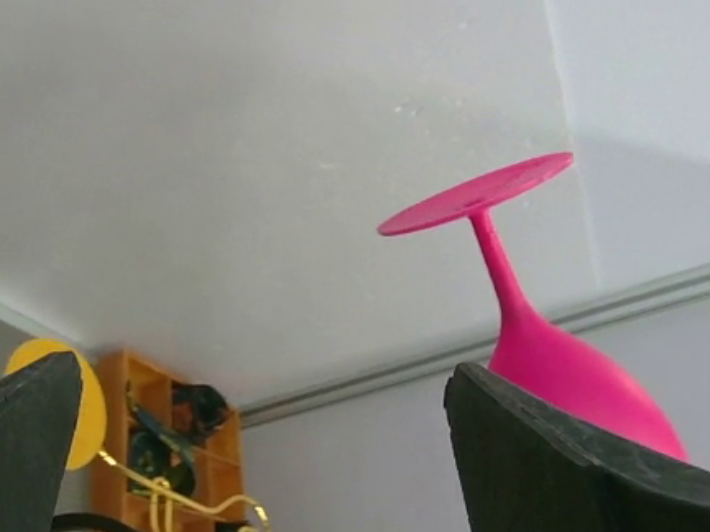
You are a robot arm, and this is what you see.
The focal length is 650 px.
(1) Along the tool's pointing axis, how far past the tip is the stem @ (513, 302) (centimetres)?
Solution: About 7.4 cm
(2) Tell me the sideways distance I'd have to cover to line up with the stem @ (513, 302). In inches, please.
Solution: 3.7 in right
